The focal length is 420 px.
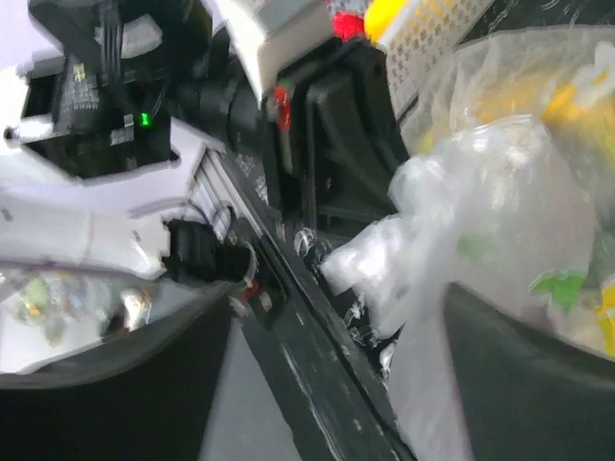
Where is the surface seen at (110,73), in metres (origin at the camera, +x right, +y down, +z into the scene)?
(-0.096, -0.077, 0.213)

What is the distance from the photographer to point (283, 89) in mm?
179

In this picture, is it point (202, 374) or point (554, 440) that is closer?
point (554, 440)

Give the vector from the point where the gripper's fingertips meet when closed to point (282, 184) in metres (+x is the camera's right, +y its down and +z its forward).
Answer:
(-0.023, -0.043, 0.055)

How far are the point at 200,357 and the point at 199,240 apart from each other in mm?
449

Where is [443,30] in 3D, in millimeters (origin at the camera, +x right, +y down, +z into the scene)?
(125, -184, 373)

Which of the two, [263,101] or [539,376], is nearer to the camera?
[539,376]

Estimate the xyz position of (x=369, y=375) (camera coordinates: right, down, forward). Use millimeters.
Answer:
(64, 148, 420)

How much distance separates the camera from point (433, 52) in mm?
388

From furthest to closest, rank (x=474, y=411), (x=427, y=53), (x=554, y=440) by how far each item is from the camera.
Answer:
(x=427, y=53), (x=474, y=411), (x=554, y=440)

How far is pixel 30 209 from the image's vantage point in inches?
17.49

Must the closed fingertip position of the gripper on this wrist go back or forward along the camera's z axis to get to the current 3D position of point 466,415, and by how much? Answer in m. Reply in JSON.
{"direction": "back", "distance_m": 0.034}

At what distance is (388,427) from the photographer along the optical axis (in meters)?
0.390

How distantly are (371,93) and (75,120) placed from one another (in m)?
0.163

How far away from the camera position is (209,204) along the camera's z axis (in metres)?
0.819

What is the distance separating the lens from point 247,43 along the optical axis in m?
0.175

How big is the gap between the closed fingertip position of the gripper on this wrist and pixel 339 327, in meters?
0.333

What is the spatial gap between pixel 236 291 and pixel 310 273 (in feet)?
0.409

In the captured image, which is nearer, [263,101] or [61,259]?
[263,101]

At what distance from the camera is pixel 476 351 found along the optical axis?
0.107 metres

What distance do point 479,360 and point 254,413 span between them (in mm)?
550

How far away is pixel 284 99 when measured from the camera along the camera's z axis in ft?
0.583

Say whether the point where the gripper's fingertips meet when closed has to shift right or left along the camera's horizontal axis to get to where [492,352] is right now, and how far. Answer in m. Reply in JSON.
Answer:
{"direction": "right", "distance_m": 0.033}

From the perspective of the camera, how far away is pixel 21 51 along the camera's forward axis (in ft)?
2.027

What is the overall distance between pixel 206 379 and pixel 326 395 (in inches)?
15.08

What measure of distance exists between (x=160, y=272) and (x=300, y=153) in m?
0.369

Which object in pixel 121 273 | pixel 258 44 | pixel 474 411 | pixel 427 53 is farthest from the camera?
pixel 121 273
